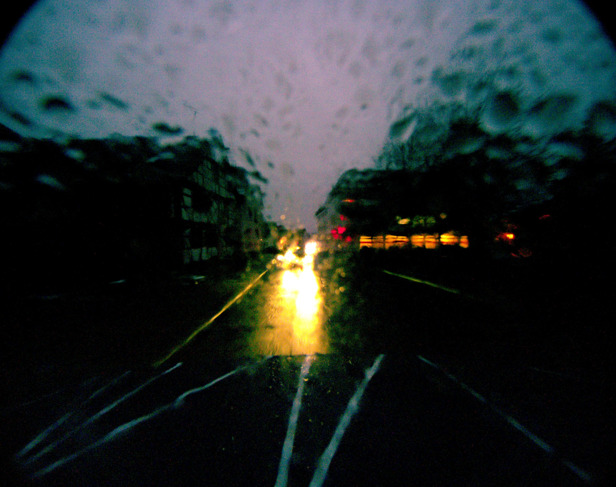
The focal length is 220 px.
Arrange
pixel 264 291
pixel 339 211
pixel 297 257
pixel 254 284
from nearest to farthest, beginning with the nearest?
pixel 264 291
pixel 254 284
pixel 297 257
pixel 339 211

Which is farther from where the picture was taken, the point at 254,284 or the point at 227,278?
the point at 227,278

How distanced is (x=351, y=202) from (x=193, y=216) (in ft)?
107

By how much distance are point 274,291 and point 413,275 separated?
5.85m

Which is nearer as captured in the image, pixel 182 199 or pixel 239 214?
pixel 182 199

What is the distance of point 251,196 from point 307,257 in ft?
35.0

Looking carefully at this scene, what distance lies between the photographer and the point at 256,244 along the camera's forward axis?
24909mm

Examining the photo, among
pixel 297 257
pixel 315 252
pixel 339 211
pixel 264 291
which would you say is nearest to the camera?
pixel 264 291

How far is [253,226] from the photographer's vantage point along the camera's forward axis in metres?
24.0

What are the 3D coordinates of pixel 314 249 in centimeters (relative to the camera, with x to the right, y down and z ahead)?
(128, 82, 5047)

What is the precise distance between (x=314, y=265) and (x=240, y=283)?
8221mm

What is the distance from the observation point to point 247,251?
2174 centimetres

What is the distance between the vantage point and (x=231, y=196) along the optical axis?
17757 millimetres

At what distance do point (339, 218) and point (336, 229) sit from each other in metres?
2.31

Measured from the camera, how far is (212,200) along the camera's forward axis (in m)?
14.9

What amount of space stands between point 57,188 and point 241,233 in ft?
37.4

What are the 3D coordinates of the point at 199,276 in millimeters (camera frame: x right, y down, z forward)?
(-4965, 1398, 9813)

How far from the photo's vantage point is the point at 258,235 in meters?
25.9

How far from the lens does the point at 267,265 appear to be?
1788 centimetres

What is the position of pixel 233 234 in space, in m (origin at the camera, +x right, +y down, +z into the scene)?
(-6.57, -0.95, 18.71)

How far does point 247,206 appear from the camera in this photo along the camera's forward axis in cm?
2160

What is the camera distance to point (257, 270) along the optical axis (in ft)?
46.3
